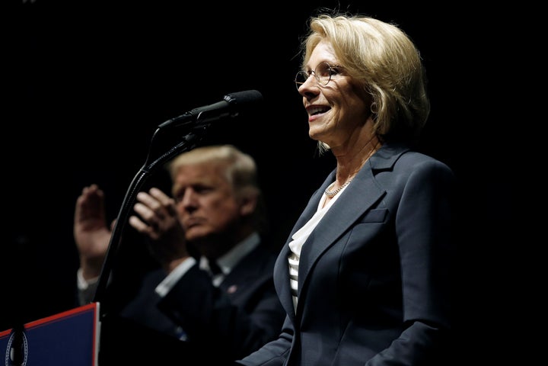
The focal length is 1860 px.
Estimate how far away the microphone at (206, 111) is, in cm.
306.7
